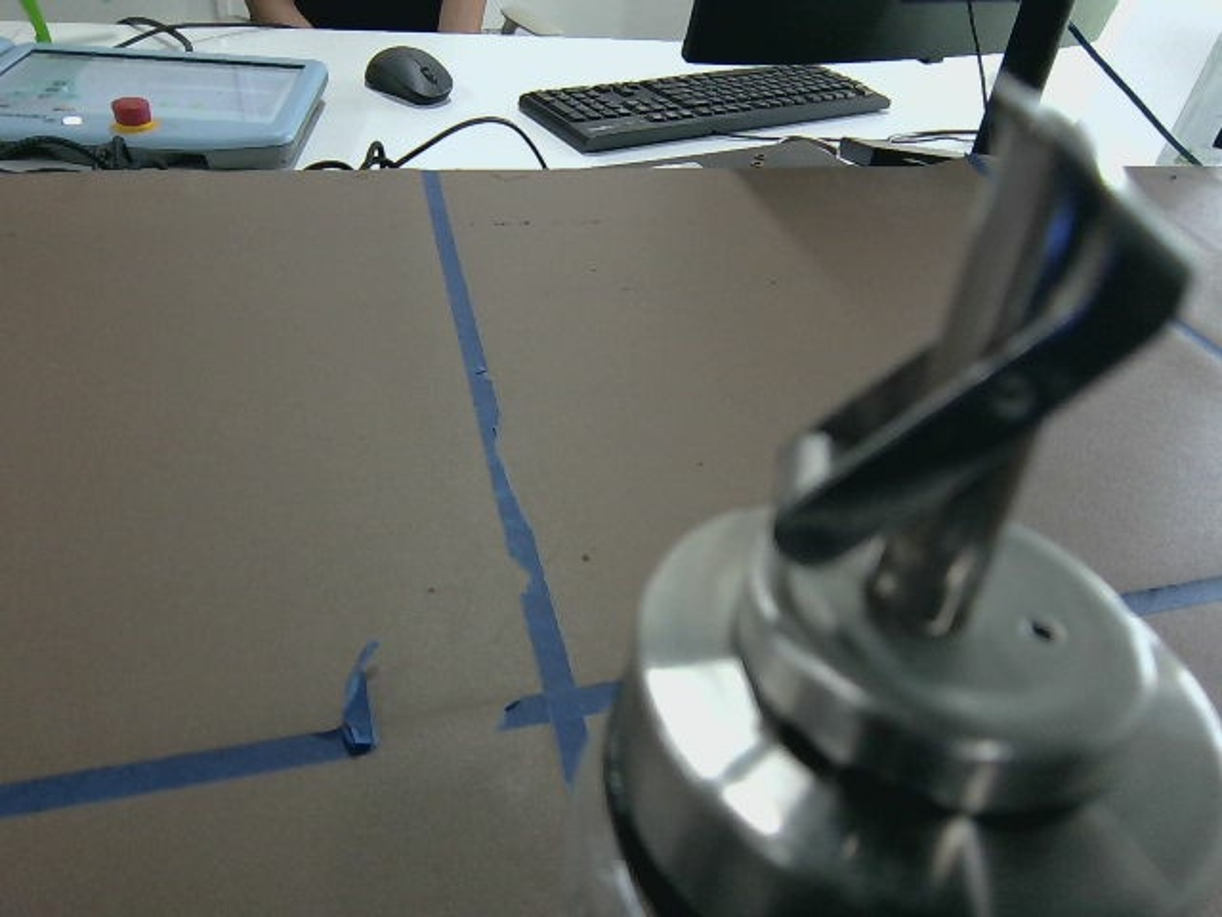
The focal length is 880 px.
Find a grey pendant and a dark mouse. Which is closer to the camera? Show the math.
Grey pendant: pixel (163, 96), depth ≈ 80.4 cm
Dark mouse: pixel (411, 73), depth ≈ 94.5 cm
Comparison: 80.4 < 94.5
Closer: grey pendant
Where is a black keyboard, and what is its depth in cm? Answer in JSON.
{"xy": [711, 100], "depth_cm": 98.6}
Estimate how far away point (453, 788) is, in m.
0.24
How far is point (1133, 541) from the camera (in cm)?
35.3
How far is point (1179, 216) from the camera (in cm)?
63.3
